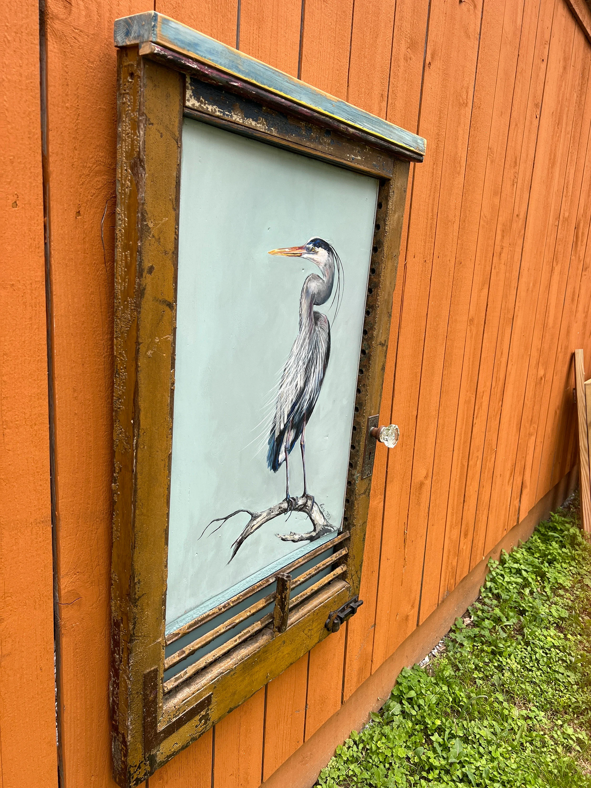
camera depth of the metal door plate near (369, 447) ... 168 centimetres.
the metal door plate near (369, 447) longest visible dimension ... 14 centimetres.
